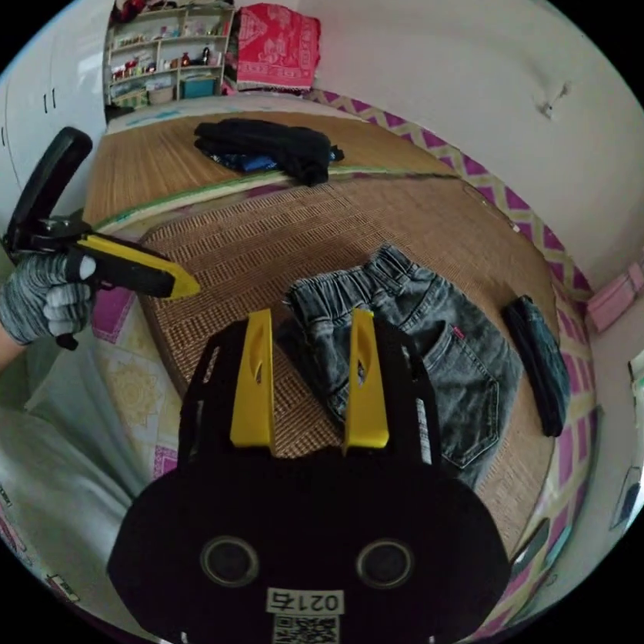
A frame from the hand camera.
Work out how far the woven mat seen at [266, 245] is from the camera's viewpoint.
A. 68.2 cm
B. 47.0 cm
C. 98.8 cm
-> B.
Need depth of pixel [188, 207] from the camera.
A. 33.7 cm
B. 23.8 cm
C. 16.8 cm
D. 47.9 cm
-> D.
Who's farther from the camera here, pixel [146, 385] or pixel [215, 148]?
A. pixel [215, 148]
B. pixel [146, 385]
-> A.
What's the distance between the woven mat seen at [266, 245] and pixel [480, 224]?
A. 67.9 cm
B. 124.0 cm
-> B.
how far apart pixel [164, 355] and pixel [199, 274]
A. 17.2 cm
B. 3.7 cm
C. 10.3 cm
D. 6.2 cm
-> A.
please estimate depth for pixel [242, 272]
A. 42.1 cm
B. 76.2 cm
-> A.
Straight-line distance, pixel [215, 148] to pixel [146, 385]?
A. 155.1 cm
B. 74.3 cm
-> B.
